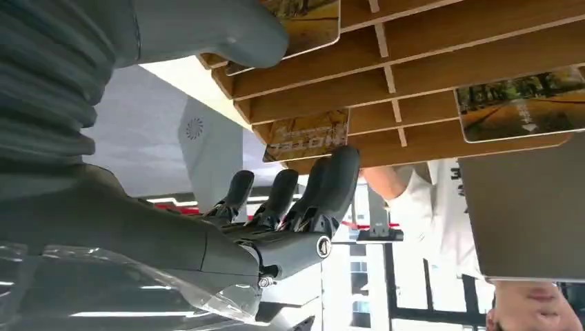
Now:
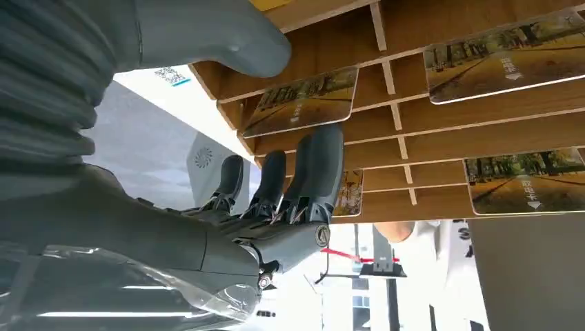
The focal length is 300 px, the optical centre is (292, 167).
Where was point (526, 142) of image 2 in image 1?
[522, 64]
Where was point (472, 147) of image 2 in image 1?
[464, 74]
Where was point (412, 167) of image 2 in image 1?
[401, 103]
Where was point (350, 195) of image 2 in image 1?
[334, 134]
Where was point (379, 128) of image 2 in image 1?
[364, 57]
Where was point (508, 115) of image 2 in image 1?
[504, 30]
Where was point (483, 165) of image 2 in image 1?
[475, 92]
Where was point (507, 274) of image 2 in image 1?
[499, 218]
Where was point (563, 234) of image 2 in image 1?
[556, 175]
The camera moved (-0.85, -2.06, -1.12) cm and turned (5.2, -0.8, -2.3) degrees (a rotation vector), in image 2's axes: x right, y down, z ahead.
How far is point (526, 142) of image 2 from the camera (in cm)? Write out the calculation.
Match in image 1: (522, 64)
Lens distortion: small
Without the rotation = (522, 64) rotated by (-5.2, 0.8, 2.3) degrees = (526, 102)
Shift in y = 102 - 142 = -40 px
Pixels from centre = 102 - 167 = -65 px
Depth = (focal length × move down - pixels from centre × move ahead) / shift = (300 × (-2.06) - (-65) × (-1.12)) / (-40) = (-618 - 72.8) / (-40) = -690.8 / (-40) = 17.3 cm
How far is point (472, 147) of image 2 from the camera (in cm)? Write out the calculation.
Match in image 1: (464, 74)
Lens distortion: small
Without the rotation = (464, 74) rotated by (-5.2, 0.8, 2.3) degrees = (469, 109)
Shift in y = 109 - 147 = -38 px
Pixels from centre = 109 - 167 = -58 px
Depth = (focal length × move down - pixels from centre × move ahead) / shift = (300 × (-2.06) - (-58) × (-1.12)) / (-38) = (-618 - 64.96) / (-38) = -682.96 / (-38) = 18.0 cm
